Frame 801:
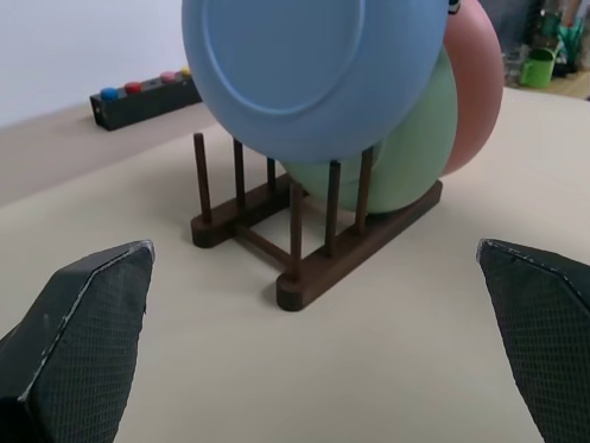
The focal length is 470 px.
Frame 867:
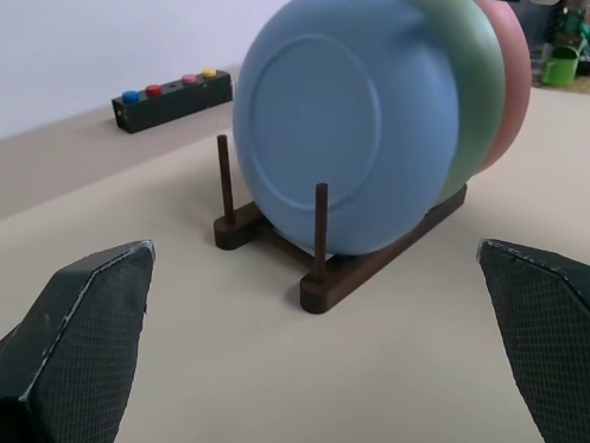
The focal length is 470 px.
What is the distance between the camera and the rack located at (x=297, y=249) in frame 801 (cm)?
about 29.7 centimeters
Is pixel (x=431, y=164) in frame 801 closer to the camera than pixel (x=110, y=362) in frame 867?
no
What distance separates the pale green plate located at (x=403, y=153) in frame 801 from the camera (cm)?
about 31.1 centimeters
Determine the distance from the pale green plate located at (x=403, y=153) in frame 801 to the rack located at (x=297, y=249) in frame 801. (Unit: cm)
about 9.5 centimeters
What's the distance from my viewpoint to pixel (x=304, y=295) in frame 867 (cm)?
about 30.0 centimeters
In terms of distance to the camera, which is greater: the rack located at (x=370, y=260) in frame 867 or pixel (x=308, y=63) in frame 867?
the rack located at (x=370, y=260) in frame 867
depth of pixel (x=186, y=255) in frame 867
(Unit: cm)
about 35.9 centimeters
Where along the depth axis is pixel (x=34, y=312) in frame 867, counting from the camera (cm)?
about 6.5 centimeters
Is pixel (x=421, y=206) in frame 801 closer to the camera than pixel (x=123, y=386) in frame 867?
no
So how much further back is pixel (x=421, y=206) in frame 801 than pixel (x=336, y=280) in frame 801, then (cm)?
about 6.4 centimeters
